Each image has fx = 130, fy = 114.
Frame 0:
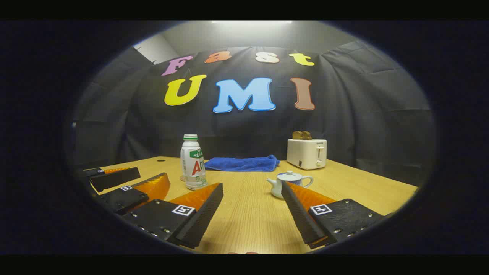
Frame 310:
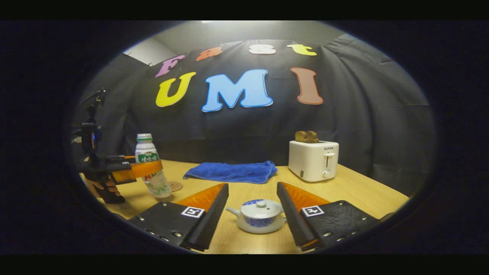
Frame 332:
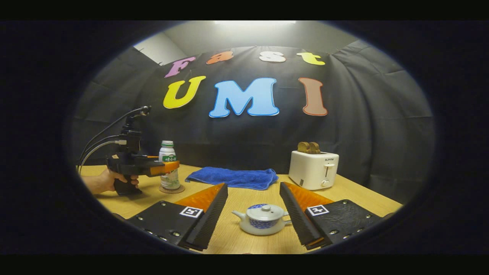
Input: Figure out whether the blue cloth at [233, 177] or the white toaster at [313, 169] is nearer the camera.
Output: white toaster
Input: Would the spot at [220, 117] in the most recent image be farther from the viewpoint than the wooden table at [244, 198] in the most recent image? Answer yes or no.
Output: yes
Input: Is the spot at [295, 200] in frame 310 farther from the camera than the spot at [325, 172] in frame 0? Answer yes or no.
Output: no
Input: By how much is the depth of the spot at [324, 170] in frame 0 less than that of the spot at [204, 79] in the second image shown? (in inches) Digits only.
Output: 6.6
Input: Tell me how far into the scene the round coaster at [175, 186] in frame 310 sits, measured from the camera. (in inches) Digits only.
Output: 14.4
